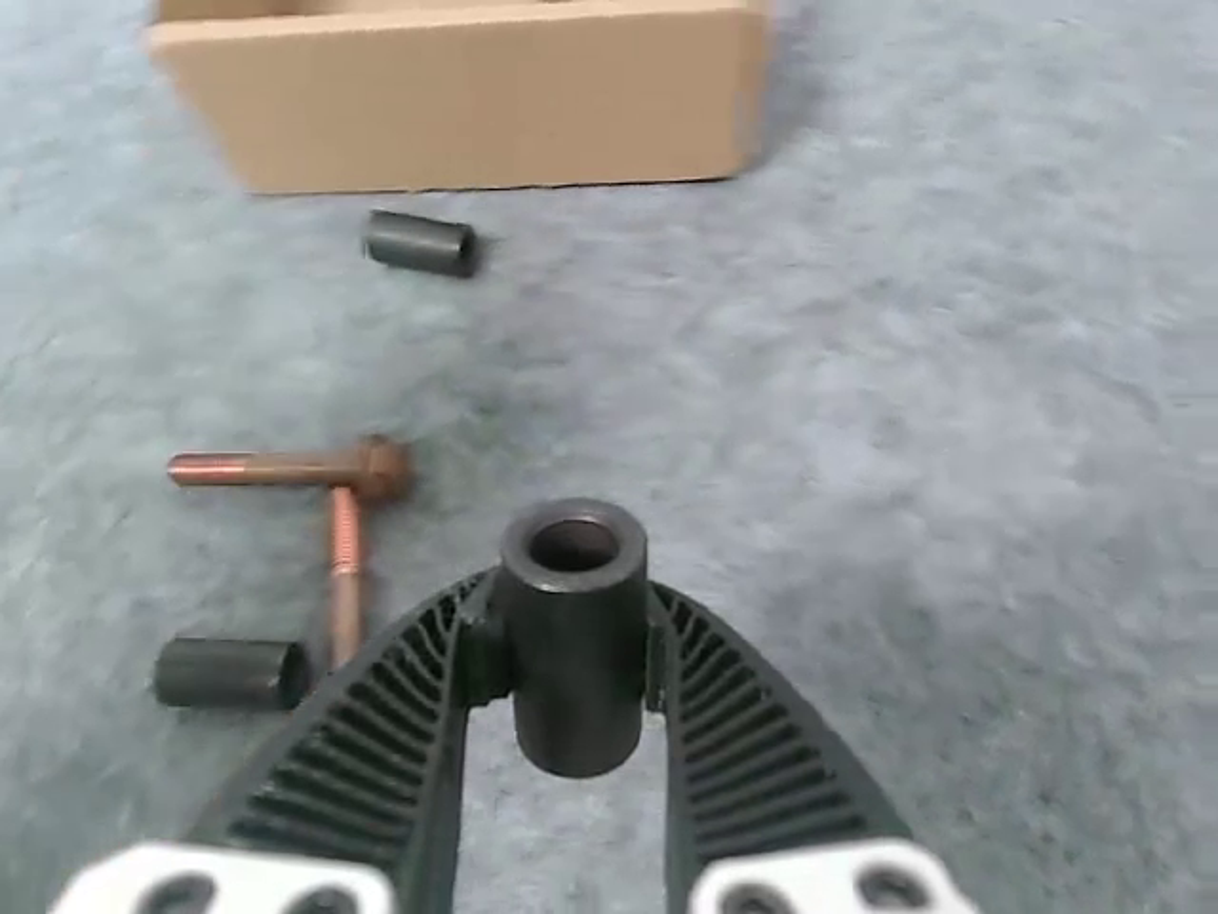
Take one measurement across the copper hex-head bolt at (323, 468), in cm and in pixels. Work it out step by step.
True span ≈ 7.3 cm
Edge pixels: (168, 468), (412, 468)
Apparent span = 412 - 168 = 244 px
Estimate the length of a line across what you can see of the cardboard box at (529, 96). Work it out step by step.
True span ≈ 18.5 cm
Edge pixels: (183, 96), (760, 96)
Apparent span = 760 - 183 = 577 px
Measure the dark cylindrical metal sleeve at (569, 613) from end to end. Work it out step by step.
True span ≈ 4.0 cm
Edge pixels: (569, 499), (569, 775)
Apparent span = 775 - 499 = 276 px
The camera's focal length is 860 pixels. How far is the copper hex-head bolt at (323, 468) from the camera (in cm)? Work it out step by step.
Distance = focal length · true span / apparent span = 860 · 7.3 / 244 = 25.7 cm
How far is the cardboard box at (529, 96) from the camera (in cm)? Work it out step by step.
Distance = focal length · true span / apparent span = 860 · 18.5 / 577 = 27.6 cm
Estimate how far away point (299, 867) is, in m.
0.075
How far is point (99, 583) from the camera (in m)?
0.255
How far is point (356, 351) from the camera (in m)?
0.286
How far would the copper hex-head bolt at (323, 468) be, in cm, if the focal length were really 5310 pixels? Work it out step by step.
Distance = focal length · true span / apparent span = 5310 · 7.3 / 244 = 158.9 cm
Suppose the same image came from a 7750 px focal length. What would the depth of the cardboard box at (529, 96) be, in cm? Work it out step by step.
Distance = focal length · true span / apparent span = 7750 · 18.5 / 577 = 248.5 cm
